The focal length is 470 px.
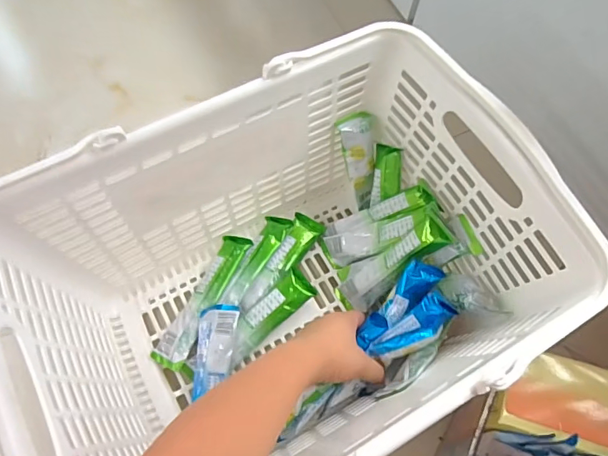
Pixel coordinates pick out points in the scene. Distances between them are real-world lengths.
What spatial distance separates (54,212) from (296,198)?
0.28 m

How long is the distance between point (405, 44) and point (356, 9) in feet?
1.14

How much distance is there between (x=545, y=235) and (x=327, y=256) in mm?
254

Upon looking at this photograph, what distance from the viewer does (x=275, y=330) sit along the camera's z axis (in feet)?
1.74

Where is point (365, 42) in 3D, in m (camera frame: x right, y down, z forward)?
(0.057, -0.172, 0.434)

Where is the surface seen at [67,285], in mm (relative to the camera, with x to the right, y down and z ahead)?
(-230, 56, 456)

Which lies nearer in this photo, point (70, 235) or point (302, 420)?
point (70, 235)

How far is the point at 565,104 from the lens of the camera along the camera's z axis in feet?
1.81

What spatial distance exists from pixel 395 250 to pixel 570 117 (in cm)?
27.1

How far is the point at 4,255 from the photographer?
1.231ft

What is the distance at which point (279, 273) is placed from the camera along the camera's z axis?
55.1cm

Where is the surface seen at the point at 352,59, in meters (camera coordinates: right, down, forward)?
(0.046, -0.160, 0.447)

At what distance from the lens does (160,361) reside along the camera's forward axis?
0.51m

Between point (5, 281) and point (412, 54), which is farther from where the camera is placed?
point (412, 54)

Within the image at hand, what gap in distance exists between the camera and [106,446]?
38.9 centimetres

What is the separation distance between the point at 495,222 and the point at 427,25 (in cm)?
38.9

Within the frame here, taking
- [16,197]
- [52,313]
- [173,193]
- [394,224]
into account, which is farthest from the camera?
[394,224]

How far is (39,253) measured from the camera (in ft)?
1.36

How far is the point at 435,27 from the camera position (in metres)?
0.68

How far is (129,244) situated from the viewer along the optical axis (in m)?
0.48

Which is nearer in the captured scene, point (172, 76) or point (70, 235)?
point (70, 235)

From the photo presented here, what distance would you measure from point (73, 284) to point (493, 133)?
41.9 centimetres

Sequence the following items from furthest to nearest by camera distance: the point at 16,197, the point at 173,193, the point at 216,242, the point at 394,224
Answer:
1. the point at 216,242
2. the point at 394,224
3. the point at 173,193
4. the point at 16,197
